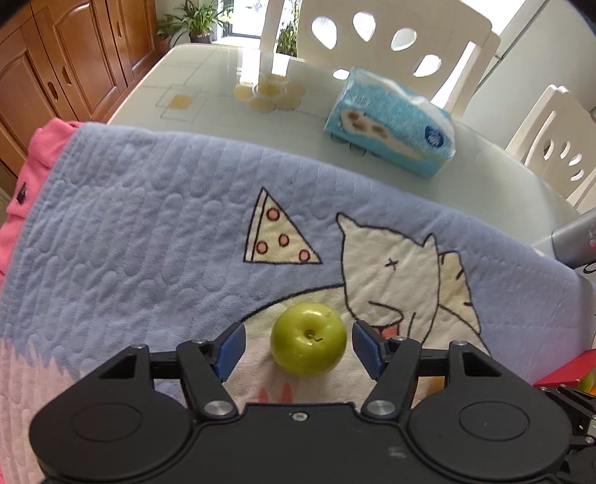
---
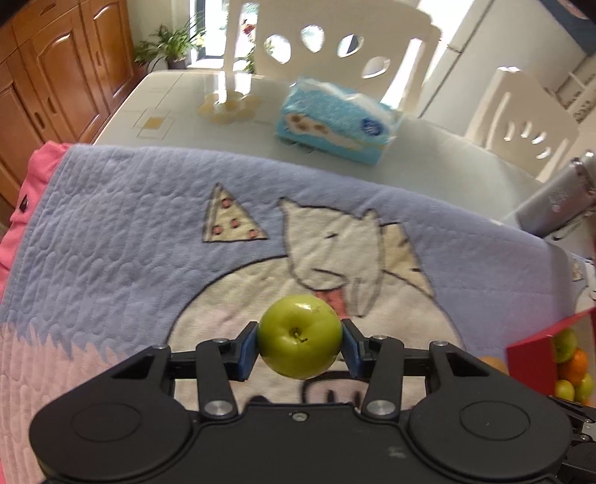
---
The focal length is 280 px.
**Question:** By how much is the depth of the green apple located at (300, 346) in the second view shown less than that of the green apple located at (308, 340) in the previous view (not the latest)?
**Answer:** 2.1 cm

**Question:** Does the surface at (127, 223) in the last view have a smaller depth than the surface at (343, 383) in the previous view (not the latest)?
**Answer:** No

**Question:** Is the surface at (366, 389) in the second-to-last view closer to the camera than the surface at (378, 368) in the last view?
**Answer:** No

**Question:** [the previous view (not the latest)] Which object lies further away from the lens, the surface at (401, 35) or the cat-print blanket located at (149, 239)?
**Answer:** The surface at (401, 35)

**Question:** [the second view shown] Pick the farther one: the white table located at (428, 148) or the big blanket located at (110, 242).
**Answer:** The white table

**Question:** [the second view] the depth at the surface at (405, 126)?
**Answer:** Roughly 37.5 cm

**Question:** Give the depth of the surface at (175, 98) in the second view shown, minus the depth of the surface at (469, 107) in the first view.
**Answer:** -45.5 cm

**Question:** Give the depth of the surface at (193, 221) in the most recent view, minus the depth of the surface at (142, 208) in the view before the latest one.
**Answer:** 4.6 cm

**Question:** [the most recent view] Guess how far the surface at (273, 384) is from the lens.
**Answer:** Roughly 19.2 cm

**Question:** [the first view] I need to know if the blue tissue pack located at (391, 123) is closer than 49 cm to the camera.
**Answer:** Yes

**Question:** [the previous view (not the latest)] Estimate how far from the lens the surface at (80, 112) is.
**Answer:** Roughly 77.9 cm

